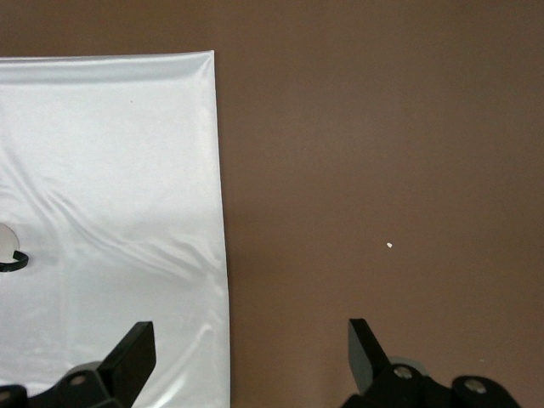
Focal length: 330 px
Prompt: Check whether the distance from the camera to the cloth at pixel <111, 153> is below 700 mm. Yes or no?
Response: Yes

Prompt: Give the depth of the spot at pixel <210, 382> relative to the camera.
Response: 623 mm

Prompt: Work out how far the spot at pixel <79, 263> is from the camera's viewpoint.
Response: 599 mm

Prompt: Identify the one closer to the camera: the spot at pixel <31, 347> or the spot at pixel <365, 388>.
Response: The spot at pixel <365, 388>

